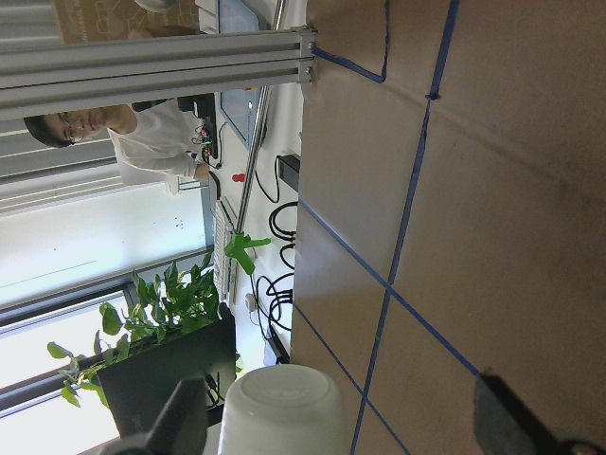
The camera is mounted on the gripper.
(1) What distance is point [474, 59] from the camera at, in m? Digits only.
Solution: 0.38
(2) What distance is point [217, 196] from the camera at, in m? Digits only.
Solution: 1.37
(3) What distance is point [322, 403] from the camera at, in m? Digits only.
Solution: 0.19
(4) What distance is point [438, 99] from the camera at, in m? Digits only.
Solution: 0.42
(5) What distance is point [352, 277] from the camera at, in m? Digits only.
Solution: 0.65
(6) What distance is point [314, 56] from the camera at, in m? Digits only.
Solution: 0.57
